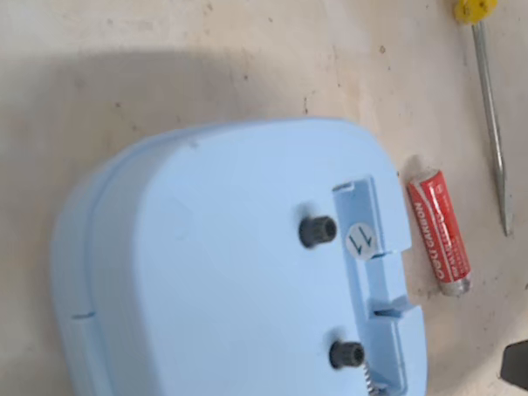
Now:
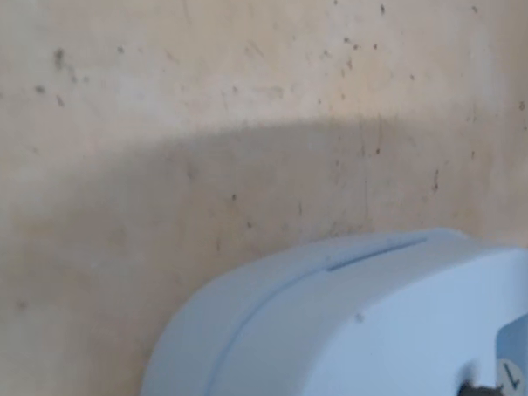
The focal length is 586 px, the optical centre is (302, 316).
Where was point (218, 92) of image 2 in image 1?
[95, 22]
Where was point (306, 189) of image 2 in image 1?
[182, 104]
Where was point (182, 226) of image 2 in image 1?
[75, 124]
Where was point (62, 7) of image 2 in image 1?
out of view
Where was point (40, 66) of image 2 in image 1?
out of view
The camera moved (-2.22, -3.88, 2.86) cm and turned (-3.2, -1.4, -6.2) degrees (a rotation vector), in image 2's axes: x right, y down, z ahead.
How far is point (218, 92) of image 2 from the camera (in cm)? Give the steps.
In image 1: (95, 22)
Lens distortion: small, but non-square pixels can throw off triangulation
Estimated depth ≈ 10.4 cm
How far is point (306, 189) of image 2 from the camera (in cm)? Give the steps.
In image 1: (182, 104)
Lens distortion: small, but non-square pixels can throw off triangulation
Estimated depth ≈ 12.2 cm
